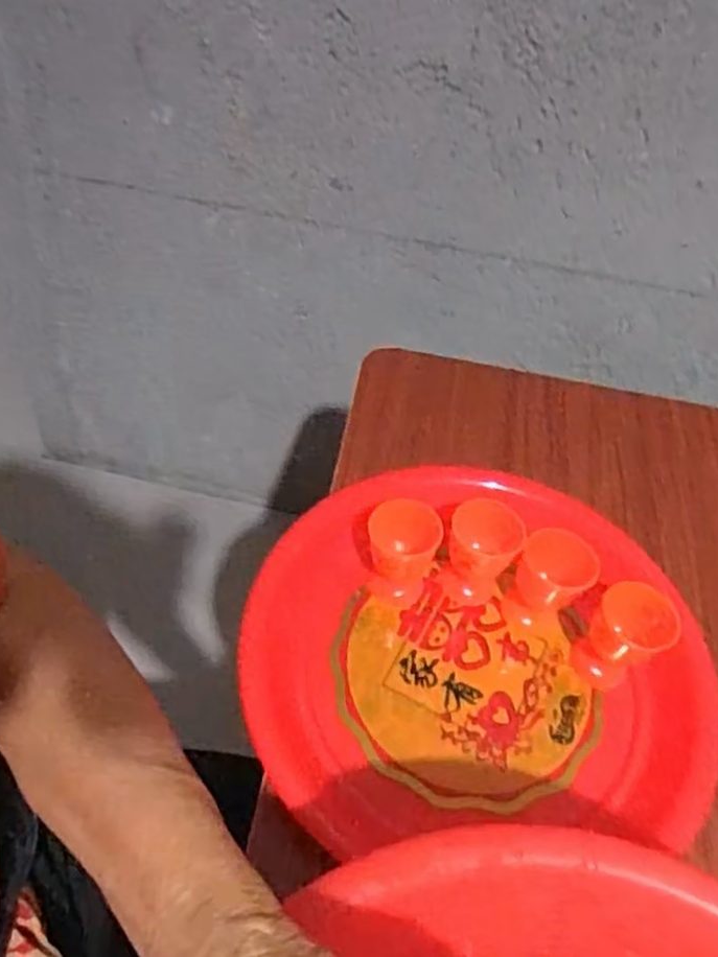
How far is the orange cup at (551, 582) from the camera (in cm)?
46.6
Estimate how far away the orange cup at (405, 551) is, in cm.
46.7
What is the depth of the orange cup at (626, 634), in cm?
44.3
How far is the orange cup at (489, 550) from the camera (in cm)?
47.5
